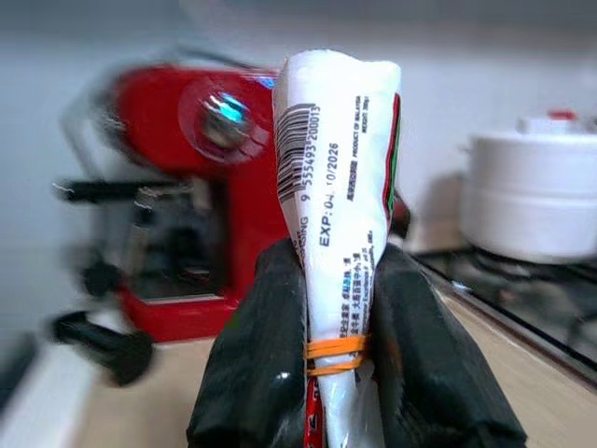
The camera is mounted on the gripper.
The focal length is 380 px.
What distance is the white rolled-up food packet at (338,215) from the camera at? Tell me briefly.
Measured from the camera, the white rolled-up food packet at (338,215) is 0.075 metres away.
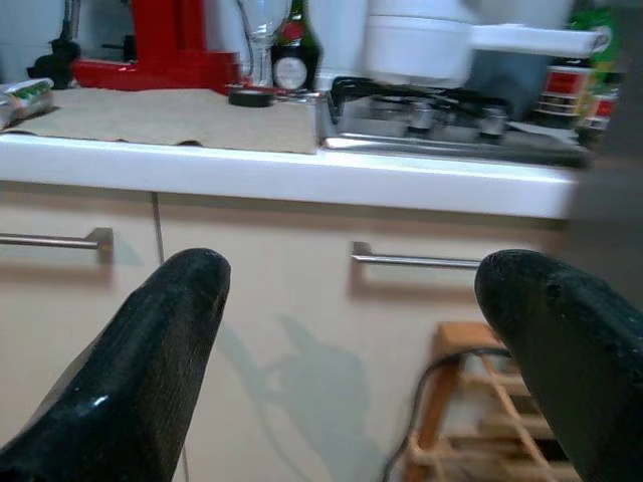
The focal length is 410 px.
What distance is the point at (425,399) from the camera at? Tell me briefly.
Measured from the camera, the point at (425,399) is 0.471 metres away.
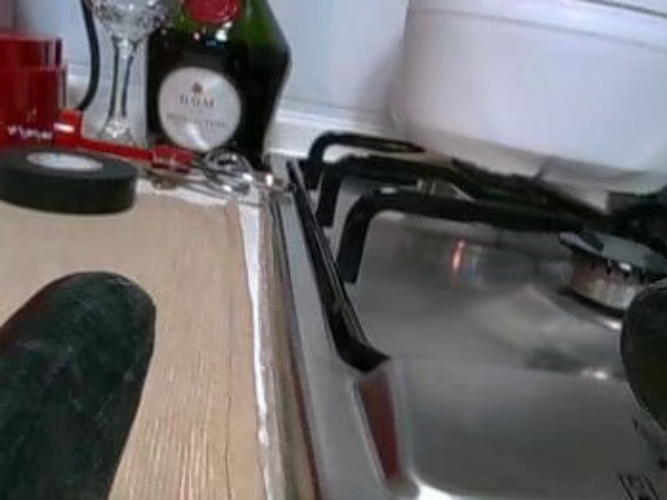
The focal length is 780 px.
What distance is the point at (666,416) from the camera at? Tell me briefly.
Measured from the camera, the point at (666,416) is 0.096 metres away.
